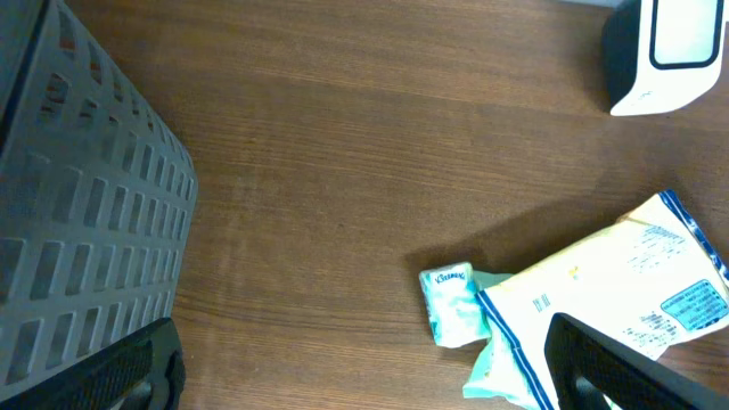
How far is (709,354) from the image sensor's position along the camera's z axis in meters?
0.392

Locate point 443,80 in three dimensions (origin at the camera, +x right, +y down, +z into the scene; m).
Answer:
(0.091, -0.147, 0.433)

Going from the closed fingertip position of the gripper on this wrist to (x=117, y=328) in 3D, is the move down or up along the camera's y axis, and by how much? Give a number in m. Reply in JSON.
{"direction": "down", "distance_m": 0.051}

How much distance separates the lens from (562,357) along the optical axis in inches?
3.32

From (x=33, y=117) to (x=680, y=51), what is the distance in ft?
1.710

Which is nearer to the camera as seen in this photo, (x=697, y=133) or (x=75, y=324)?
(x=75, y=324)

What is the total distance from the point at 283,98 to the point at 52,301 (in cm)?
29.9

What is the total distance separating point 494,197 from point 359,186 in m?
0.151

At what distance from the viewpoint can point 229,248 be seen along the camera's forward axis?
389mm

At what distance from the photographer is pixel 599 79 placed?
0.442 metres

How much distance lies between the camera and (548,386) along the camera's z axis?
1.076 ft

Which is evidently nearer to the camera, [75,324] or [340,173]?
[75,324]

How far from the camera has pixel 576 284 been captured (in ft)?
1.134

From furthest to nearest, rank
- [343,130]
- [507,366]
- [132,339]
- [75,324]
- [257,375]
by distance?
1. [343,130]
2. [257,375]
3. [507,366]
4. [75,324]
5. [132,339]

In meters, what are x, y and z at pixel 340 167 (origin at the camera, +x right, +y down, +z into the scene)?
(-0.029, -0.042, 0.409)

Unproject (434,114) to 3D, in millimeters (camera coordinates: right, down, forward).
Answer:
(79, -105, 425)

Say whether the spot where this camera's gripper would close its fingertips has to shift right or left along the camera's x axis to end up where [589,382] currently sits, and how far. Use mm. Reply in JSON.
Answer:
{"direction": "right", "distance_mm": 46}

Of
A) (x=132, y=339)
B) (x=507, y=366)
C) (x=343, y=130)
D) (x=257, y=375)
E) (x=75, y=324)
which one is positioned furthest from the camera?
(x=343, y=130)

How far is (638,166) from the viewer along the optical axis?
425mm

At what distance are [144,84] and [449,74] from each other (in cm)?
35.1

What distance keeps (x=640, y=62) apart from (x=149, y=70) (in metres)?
0.529

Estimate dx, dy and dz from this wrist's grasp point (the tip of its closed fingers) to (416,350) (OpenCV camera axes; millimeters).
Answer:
(53, 115, 284)

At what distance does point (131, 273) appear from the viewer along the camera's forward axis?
264mm

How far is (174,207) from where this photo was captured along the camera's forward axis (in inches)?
13.21

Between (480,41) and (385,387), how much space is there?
406 mm

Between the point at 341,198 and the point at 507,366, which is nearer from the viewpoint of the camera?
the point at 507,366

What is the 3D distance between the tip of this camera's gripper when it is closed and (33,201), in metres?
0.162
